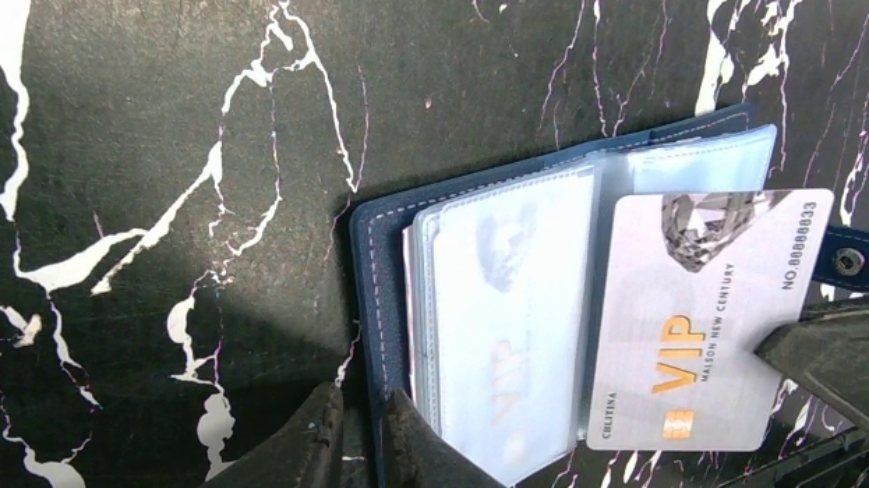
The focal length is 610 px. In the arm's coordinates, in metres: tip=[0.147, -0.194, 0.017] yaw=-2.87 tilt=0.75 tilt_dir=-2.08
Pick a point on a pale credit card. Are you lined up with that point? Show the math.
Pale credit card: pixel (713, 251)
Going straight down, the gripper lands at: (349, 391)
Error right in the picture ≈ 0.096 m
Error up in the picture ≈ 0.030 m
Picture right, in the arm's axes = (cos(yaw), sin(yaw)) = (cos(-2.87), sin(-2.87)) = (-0.963, -0.268)
Picture up, in the arm's axes = (-sin(yaw), cos(yaw)) = (0.268, -0.963)
Move = error right × picture right + error up × picture up = 0.096 × (-0.963, -0.268) + 0.030 × (0.268, -0.963) = (-0.084, -0.055) m
Goal = tip + move = (0.147, -0.194) + (-0.084, -0.055) = (0.063, -0.249) m
Distance to move = √((-0.084)² + (-0.055)²) = 0.100 m
Lined up (within 0.02 m)? 0.100 ≥ 0.02, so no
